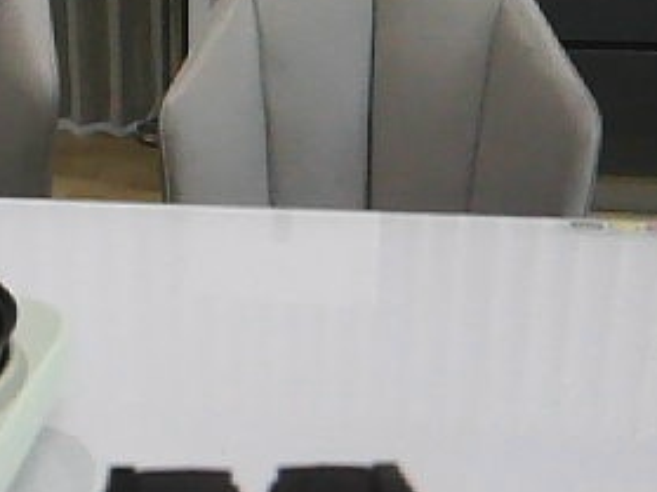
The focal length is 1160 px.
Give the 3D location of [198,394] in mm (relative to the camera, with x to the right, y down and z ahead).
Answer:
(-69, 79, 616)

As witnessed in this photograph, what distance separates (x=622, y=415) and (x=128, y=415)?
256 mm

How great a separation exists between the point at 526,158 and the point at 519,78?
0.09m

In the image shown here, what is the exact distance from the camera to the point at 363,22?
4.414ft

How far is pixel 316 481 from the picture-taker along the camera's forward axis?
0.11m

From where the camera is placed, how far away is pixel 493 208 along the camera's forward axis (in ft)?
4.25

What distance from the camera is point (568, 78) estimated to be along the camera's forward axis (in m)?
1.23

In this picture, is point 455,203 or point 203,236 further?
point 455,203

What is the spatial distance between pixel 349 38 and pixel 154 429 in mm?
839

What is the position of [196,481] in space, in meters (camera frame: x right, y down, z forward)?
(-0.012, 0.022, 0.107)

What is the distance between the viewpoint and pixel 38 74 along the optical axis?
133.8 cm

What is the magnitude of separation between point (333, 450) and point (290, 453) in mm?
21

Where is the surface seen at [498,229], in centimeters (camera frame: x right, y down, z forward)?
(12.9, -1.3, 90.3)

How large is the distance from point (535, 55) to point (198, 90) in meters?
0.36

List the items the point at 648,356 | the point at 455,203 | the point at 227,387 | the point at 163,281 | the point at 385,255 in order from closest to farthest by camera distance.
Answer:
the point at 227,387, the point at 648,356, the point at 163,281, the point at 385,255, the point at 455,203

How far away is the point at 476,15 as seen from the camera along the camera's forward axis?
1.31 meters

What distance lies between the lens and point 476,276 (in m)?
0.80

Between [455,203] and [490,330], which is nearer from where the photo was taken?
[490,330]

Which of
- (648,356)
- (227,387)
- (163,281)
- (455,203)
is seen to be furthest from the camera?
(455,203)

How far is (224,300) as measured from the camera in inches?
29.22

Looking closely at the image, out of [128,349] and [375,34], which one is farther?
[375,34]

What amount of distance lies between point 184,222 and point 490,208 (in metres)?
0.51

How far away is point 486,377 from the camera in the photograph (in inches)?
25.76
